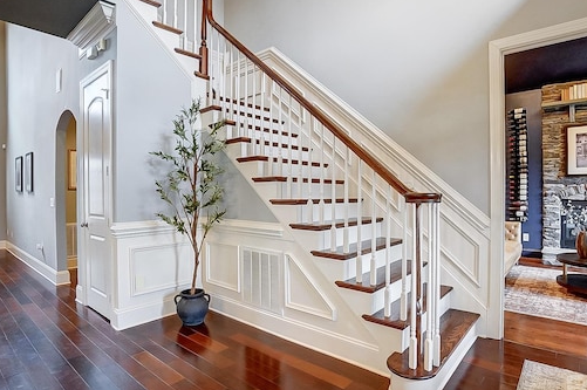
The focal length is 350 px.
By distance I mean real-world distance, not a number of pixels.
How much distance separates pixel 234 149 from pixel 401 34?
6.15 ft

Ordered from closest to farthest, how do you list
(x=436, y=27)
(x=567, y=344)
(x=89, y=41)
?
(x=567, y=344), (x=436, y=27), (x=89, y=41)

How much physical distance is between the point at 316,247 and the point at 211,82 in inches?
83.6

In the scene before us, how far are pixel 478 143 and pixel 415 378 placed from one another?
1865 millimetres

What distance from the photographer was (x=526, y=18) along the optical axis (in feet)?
8.23

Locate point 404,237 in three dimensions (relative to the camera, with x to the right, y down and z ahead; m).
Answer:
(0.69, 0.26, 2.09)

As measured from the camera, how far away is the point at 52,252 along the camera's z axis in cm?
468

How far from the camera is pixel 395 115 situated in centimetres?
319

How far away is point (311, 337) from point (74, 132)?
5881 mm

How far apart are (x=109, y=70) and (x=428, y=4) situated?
2.87 m

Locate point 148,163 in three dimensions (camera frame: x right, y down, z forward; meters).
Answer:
(-1.31, -0.29, 3.22)

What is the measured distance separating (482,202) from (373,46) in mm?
1823

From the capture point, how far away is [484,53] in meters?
2.69

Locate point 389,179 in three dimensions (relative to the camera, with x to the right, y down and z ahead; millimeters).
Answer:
(572, -90, 2015)

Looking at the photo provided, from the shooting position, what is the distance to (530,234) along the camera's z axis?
18.6 feet

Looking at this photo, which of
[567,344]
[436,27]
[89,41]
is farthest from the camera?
[89,41]

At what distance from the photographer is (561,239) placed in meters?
5.36

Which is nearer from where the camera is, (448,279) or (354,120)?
(448,279)

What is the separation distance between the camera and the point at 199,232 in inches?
139

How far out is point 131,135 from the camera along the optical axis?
312cm

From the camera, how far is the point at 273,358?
244cm

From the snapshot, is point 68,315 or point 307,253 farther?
point 68,315

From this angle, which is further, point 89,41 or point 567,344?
point 89,41
